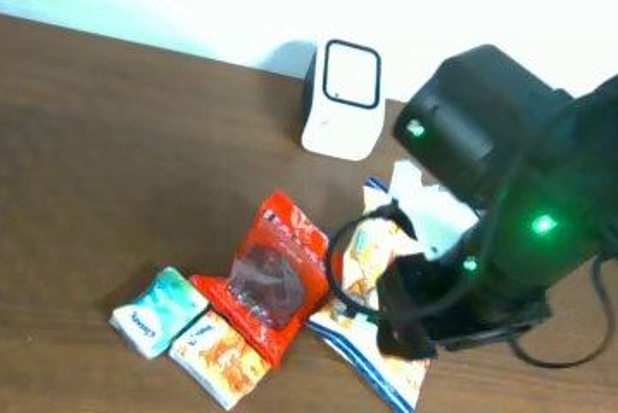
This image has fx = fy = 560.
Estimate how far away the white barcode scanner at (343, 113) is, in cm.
65.7
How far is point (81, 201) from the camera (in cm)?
56.2
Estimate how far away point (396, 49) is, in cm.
72.5
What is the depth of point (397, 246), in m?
0.60
